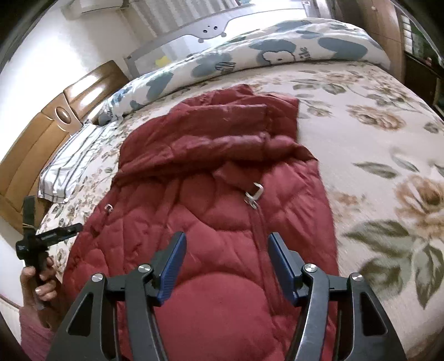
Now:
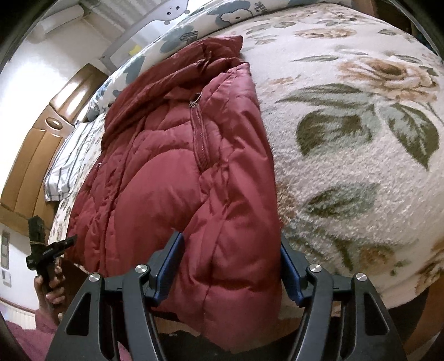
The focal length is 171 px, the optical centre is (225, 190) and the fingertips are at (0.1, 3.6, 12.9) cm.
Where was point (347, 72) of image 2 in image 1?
[403, 203]
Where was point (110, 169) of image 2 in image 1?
[132, 239]
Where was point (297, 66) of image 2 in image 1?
[360, 178]
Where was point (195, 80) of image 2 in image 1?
[254, 161]
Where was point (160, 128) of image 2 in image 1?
[209, 222]
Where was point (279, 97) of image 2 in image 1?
[346, 229]
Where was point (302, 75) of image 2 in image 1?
[366, 199]
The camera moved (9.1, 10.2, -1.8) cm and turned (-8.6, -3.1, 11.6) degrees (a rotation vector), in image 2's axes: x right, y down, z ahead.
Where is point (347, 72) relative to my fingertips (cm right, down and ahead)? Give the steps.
Match in image 1: (403, 203)
Lens distortion: too large to triangulate
Depth by eye ≈ 13.9 cm
Right of the camera ≈ 16.1 cm
Down from the camera ≈ -15.5 cm
Offset = (right, down, depth) − fingertips = (16.1, -15.5, 13.9) − (0.1, 3.6, 12.9) = (16.0, -19.1, 1.0) cm
Would closing now pinch that exact spot? no
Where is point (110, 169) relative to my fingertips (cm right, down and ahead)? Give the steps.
Match in image 1: (132, 239)
Lens distortion: too large to triangulate
Depth by eye ≈ 25.7 cm
Right of the camera ≈ -20.8 cm
Down from the camera ≈ -3.8 cm
Offset = (right, down, depth) − fingertips = (-20.8, -3.8, 25.7) − (0.1, 3.6, 12.9) = (-20.9, -7.4, 12.8) cm
Would closing now pinch that exact spot? no
